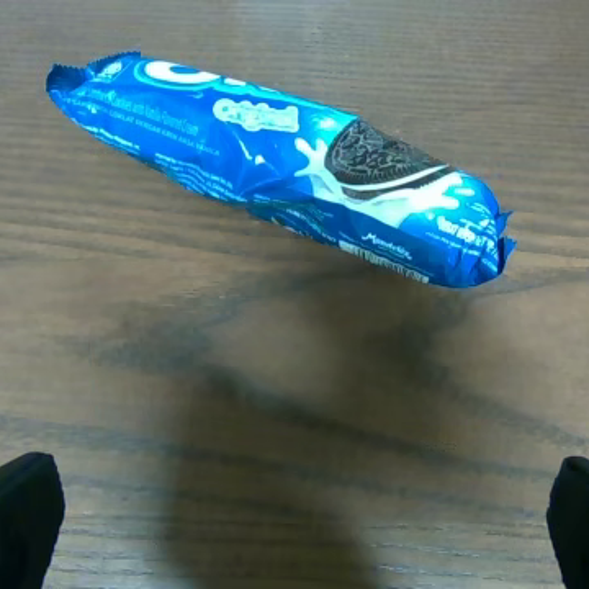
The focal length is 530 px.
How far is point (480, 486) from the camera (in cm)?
18.6
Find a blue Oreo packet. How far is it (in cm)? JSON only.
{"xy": [283, 164], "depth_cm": 19.3}
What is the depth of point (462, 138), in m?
0.238
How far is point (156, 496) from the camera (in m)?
0.187
